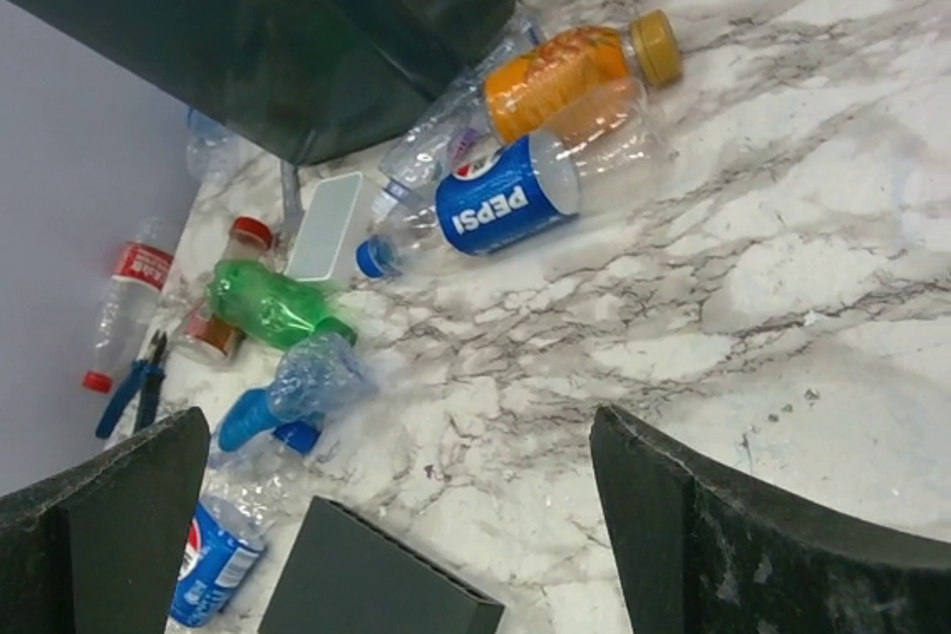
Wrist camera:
left or right for the orange bottle at <581, 57>
Answer: Right.
Would a 28in advance of the TCP along its approach vector fall short of the orange bottle at <581, 57>? Yes or no?
Answer: No.
What's the horizontal offset of the gold cap from the tool tip in this view?
Answer: Right 5.6in.
Distance the end effector must still advance to draw even with the gold cap?
Answer: 11.6in.
